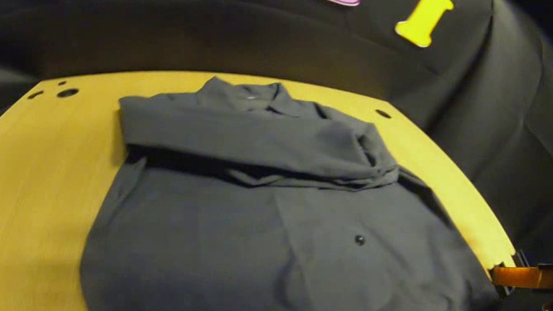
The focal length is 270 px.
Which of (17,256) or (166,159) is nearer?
(17,256)

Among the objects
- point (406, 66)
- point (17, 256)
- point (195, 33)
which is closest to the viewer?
point (17, 256)

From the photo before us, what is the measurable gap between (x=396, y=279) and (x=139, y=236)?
27.2 centimetres

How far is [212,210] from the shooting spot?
10.25 inches

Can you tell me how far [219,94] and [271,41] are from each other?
0.238 metres

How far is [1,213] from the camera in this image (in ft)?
0.565

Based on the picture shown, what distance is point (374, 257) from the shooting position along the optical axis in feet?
0.852

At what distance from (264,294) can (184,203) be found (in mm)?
133

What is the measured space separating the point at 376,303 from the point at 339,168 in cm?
18.0

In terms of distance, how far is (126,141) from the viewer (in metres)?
0.258

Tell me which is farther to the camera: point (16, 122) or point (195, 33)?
point (195, 33)

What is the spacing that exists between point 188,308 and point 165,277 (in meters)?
0.036

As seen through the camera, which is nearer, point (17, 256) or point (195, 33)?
point (17, 256)

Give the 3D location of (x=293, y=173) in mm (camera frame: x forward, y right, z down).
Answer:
(310, 20, 23)

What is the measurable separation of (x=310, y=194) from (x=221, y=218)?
11.9 cm

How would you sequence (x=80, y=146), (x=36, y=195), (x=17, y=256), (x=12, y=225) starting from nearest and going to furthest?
(x=17, y=256) → (x=12, y=225) → (x=36, y=195) → (x=80, y=146)

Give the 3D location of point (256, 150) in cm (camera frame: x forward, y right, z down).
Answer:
(30.5, -2.2, -0.7)

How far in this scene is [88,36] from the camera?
1.491ft

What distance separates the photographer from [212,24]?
553 mm

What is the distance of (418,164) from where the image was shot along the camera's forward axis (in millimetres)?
579

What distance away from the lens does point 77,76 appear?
54.0 centimetres

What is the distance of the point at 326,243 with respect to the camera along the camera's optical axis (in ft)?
0.850

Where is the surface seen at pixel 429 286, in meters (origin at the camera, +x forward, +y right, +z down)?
(0.258, 0.208, 0.163)
